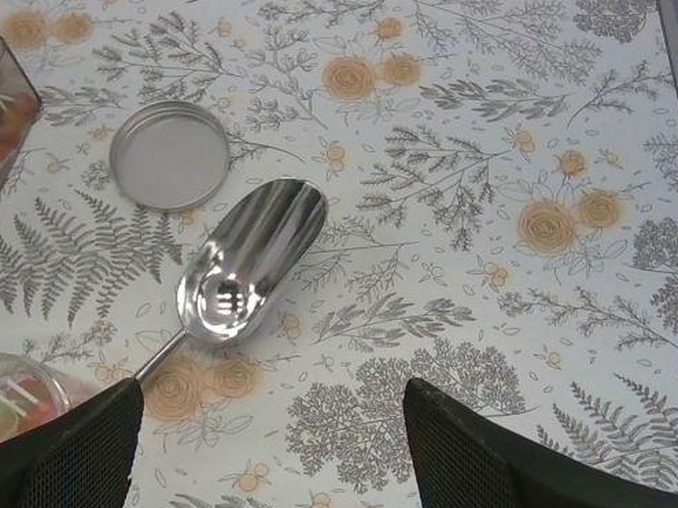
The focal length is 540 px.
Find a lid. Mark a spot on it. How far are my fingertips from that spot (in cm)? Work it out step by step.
Where the fingertips would meet: pixel (271, 391), depth ≈ 14.9 cm
Lid: pixel (170, 150), depth ≈ 39.6 cm
Ahead = object depth − fingertip depth = 39.6 − 14.9 = 24.7 cm
Right of the fingertips ≈ -7.6 cm
Down from the fingertips ≈ -14.5 cm
Straight-line distance = √(ahead² + right² + down²) = √(24.7² + (-7.6)² + (-14.5)²) = 29.6 cm
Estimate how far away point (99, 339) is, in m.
0.362
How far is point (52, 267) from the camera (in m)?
0.375
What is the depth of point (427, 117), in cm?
39.8
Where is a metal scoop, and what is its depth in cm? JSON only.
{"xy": [231, 282], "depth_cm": 32.9}
